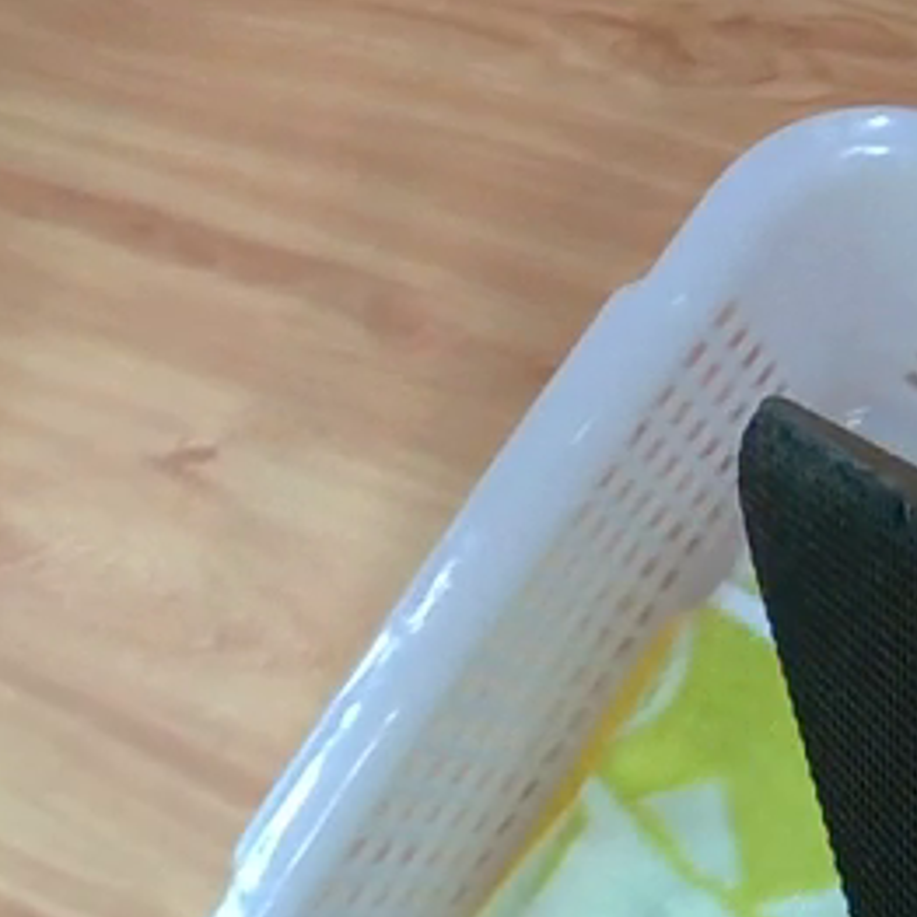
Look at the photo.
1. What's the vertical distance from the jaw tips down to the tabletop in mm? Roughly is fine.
231 mm
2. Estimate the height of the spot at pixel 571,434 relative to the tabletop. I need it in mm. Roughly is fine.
105 mm
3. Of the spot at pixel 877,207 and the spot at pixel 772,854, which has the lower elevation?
The spot at pixel 772,854
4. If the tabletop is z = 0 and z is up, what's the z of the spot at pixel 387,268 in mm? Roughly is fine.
0 mm
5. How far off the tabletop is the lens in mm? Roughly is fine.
375 mm
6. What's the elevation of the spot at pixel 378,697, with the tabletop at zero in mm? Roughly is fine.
107 mm
